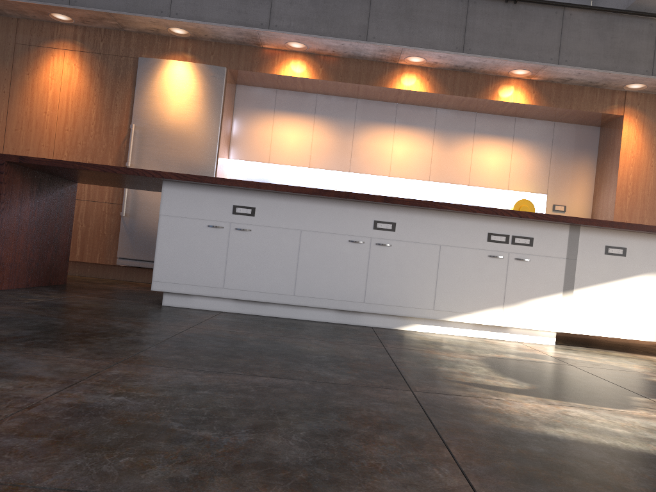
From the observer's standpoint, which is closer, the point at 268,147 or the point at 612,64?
the point at 612,64

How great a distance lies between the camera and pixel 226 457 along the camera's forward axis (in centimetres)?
126

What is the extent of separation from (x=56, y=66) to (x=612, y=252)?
5.87 m

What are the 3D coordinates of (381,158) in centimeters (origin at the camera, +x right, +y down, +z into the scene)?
(35, -121, 685)

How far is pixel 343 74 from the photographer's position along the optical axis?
20.6 feet

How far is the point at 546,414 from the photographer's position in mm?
1996

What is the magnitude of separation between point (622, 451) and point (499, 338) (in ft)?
8.69

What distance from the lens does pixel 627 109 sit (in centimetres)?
640

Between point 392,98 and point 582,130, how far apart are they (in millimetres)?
2387

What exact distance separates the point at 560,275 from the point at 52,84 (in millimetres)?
5566

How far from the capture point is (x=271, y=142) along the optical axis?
680cm

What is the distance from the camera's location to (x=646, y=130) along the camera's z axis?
21.0ft

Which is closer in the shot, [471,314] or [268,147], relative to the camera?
[471,314]

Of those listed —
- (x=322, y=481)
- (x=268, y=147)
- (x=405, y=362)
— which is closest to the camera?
(x=322, y=481)

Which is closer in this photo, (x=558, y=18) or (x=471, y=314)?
(x=471, y=314)

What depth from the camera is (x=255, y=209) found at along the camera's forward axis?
163 inches

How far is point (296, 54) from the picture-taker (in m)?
6.27

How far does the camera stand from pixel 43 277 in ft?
15.3

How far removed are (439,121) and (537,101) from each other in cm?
115

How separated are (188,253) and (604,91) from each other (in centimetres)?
499

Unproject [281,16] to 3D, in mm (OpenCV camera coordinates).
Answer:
(-720, -2456, 5770)

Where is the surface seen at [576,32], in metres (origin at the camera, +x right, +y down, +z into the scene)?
(2.33, -2.34, 5.89)

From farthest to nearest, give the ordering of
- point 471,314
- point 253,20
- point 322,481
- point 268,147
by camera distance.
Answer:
point 268,147 → point 253,20 → point 471,314 → point 322,481
